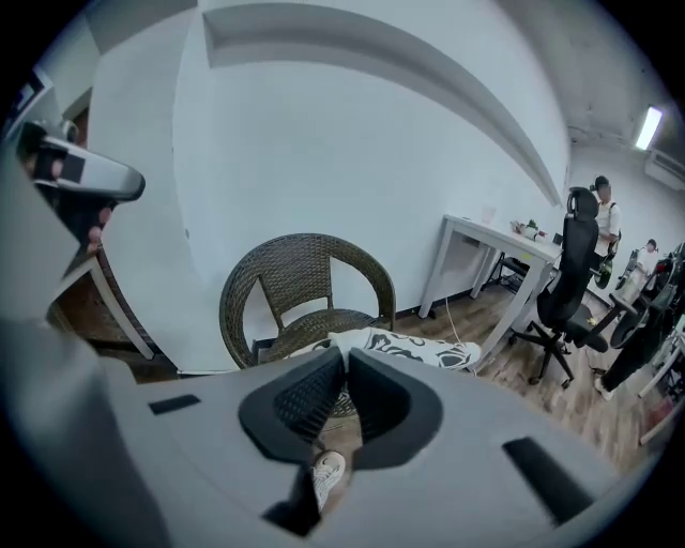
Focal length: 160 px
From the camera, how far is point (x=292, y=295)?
roughly 22.9 in
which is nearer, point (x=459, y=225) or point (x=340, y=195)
point (x=340, y=195)
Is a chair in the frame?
yes
